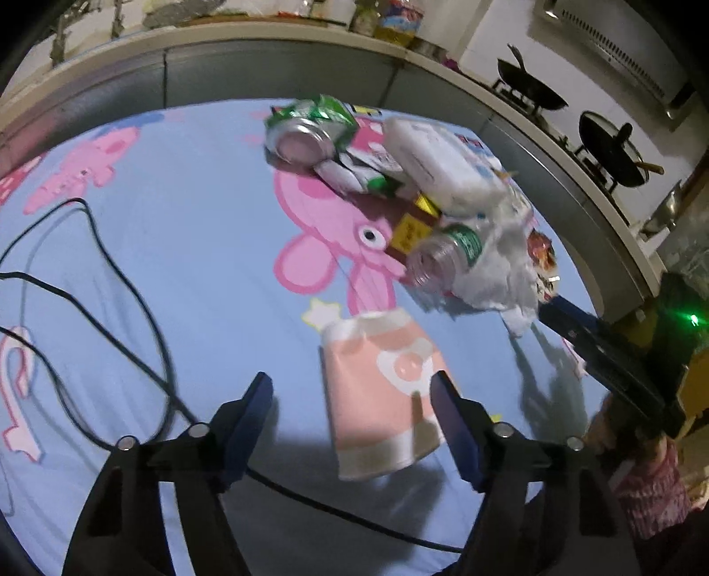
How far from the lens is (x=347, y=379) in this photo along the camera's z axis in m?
0.130

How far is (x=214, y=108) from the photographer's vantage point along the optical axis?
0.910 ft

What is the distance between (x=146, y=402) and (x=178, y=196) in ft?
0.558

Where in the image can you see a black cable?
(128, 282)

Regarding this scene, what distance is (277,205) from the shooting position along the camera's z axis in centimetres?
21.3

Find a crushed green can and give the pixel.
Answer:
[310,129]

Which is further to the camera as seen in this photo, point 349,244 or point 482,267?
point 349,244

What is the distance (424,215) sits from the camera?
0.179 metres

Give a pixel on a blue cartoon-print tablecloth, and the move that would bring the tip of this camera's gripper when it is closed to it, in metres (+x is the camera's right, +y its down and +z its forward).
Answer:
(177, 248), offset (-0.127, -0.076, 0.037)

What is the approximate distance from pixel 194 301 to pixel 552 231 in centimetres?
53.0

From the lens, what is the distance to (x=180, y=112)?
25.7cm

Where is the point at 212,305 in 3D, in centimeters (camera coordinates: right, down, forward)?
(-8.9, 0.1, 15.9)

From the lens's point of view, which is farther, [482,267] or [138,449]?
[482,267]

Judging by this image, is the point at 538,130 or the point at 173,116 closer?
the point at 173,116

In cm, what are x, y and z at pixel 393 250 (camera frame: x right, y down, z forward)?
(3.5, -4.4, 21.8)

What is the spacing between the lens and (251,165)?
0.229m

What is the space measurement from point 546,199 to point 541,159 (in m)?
0.120

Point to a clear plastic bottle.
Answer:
(443, 257)

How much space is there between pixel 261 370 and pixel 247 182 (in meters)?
0.169

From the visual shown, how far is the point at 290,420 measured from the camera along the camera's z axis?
142mm

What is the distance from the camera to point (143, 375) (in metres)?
0.124

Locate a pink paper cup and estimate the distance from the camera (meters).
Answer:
(377, 395), 0.132 meters
